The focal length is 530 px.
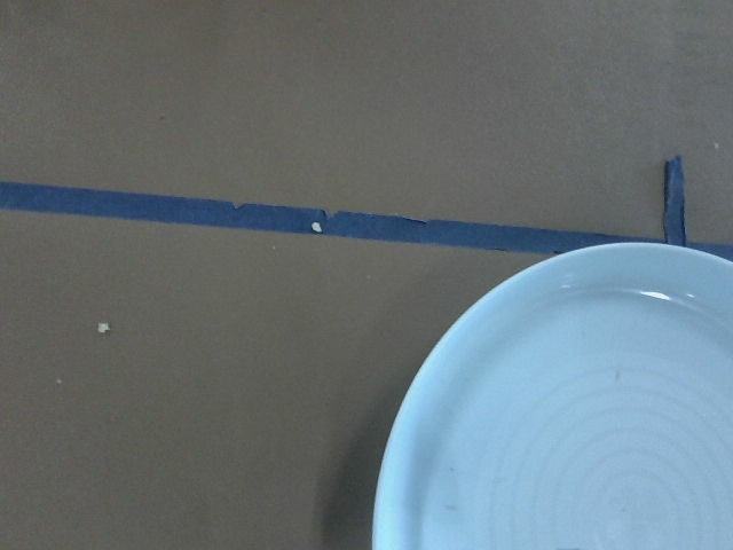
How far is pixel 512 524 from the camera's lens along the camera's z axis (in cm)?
17.3

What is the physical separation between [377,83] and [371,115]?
0.014m

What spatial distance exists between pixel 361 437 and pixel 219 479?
0.047 meters

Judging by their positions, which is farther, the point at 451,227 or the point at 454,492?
the point at 451,227

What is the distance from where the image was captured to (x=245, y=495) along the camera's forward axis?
0.170 m

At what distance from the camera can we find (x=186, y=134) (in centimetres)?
19.1

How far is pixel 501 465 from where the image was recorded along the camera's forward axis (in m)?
0.176

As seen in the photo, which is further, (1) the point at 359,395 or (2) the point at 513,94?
(2) the point at 513,94

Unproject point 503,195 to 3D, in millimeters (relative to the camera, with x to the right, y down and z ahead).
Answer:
(51, -31, 201)

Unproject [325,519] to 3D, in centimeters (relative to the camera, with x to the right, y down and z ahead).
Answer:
(-1.3, 7.8, 17.1)

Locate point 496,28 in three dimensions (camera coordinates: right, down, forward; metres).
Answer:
(0.052, -0.101, 0.214)

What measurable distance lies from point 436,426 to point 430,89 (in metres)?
0.125

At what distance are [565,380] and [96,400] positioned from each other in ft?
0.509

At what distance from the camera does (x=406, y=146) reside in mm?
200

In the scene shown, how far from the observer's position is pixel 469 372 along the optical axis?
0.580 ft

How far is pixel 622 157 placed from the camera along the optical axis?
0.688 ft

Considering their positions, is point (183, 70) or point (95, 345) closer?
point (95, 345)

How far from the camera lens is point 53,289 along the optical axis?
0.175 meters

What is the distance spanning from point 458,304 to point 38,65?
17.2cm

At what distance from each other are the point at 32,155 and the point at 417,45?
0.146 m

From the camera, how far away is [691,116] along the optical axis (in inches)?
8.55
